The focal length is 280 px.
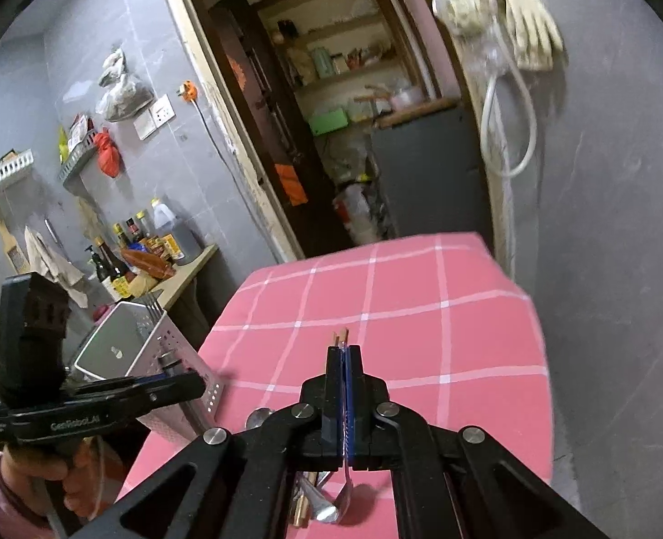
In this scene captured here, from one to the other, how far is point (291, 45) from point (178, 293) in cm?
185.0

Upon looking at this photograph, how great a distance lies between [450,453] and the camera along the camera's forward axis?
5.8 centimetres

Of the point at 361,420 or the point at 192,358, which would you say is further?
the point at 192,358

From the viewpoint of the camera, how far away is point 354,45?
151.5 cm

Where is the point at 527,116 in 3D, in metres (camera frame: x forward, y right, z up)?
(0.518, 0.509, 0.412)

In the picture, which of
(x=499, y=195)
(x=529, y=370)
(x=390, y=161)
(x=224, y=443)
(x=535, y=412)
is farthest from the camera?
(x=390, y=161)

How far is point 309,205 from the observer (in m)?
1.596

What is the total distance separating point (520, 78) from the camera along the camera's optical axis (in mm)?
407

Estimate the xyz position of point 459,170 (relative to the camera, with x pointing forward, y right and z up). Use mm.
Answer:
(1042, 535, 423)

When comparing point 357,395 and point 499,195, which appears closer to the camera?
point 357,395

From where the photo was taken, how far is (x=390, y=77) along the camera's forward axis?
1.625 m

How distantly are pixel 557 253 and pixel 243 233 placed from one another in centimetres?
99.0

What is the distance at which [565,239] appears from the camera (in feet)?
1.824

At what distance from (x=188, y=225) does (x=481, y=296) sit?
3.043 ft

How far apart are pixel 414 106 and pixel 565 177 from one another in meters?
0.858

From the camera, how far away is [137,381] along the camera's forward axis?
0.548 ft

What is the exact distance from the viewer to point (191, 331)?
3.210 ft

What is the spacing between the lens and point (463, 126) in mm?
947

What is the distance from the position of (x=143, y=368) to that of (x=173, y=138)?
2.574ft

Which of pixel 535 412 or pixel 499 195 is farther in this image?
pixel 499 195

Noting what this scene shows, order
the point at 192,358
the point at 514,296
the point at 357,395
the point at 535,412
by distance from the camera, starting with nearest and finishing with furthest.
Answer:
the point at 357,395
the point at 535,412
the point at 514,296
the point at 192,358

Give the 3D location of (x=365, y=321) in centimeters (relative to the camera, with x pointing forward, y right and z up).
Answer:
(34.8, 4.3, -6.5)

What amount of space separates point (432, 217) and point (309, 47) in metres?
1.542
